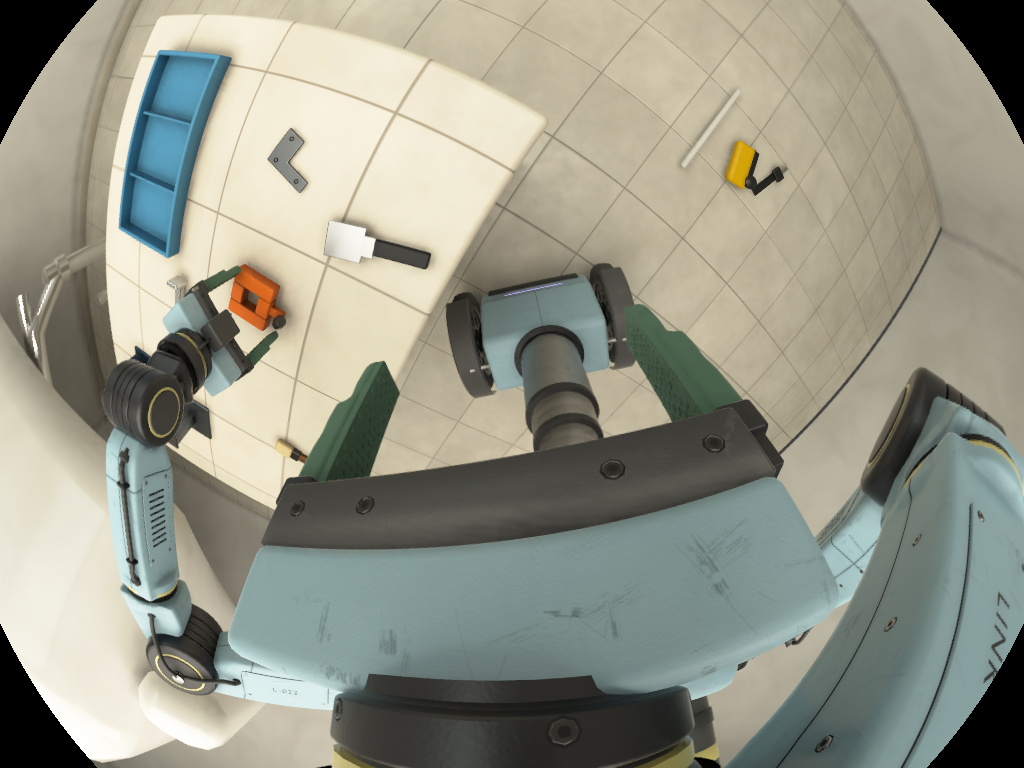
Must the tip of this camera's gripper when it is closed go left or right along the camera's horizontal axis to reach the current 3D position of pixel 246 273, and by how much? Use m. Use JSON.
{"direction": "left", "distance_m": 0.346}

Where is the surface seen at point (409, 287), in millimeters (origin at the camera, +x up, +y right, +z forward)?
(116, -123, 386)

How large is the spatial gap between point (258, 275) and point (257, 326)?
2.87 inches

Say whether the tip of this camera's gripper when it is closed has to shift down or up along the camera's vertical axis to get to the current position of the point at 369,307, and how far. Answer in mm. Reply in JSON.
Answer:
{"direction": "up", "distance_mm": 82}

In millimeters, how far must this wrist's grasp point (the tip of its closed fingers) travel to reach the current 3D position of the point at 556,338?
732

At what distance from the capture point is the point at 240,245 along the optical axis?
0.33 meters

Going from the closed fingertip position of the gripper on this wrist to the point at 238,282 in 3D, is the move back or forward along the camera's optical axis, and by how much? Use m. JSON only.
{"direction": "forward", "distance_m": 0.188}

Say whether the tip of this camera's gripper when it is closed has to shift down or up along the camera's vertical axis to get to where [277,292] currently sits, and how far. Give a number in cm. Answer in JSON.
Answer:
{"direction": "up", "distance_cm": 10.7}

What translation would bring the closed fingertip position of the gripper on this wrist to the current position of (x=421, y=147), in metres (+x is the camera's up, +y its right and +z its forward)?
(0.237, -0.093, 0.141)

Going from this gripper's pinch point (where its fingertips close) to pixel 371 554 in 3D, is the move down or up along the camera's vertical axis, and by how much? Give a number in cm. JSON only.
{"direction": "down", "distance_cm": 4.6}

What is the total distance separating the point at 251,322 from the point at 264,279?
6.8 centimetres

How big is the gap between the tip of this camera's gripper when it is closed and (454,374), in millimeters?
1279

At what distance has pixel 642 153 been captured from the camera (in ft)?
3.00

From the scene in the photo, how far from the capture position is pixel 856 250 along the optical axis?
1.02 meters

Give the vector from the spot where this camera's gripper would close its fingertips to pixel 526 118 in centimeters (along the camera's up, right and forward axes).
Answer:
(26.2, 1.9, 12.8)

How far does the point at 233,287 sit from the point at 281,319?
0.315 feet

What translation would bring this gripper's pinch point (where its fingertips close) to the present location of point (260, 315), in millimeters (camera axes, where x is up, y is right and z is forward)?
(79, -340, 219)

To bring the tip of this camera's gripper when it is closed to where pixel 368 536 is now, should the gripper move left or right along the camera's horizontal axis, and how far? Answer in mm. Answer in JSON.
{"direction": "left", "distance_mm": 24}

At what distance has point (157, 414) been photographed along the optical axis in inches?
6.91

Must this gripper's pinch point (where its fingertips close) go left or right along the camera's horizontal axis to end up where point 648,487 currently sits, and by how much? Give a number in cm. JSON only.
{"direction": "right", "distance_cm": 2.7}
